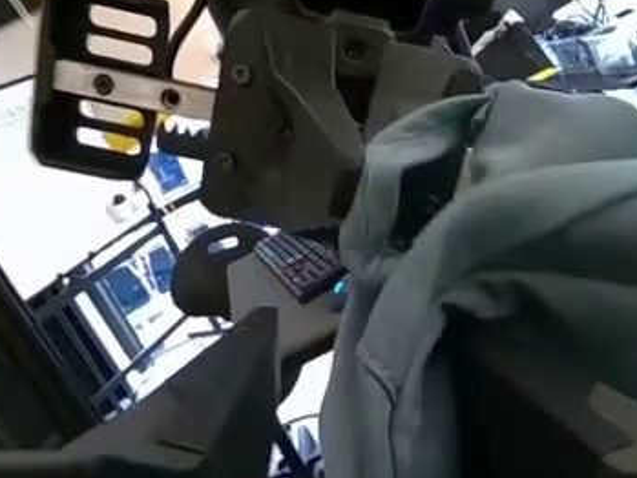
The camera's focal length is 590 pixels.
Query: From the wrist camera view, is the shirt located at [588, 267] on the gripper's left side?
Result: no
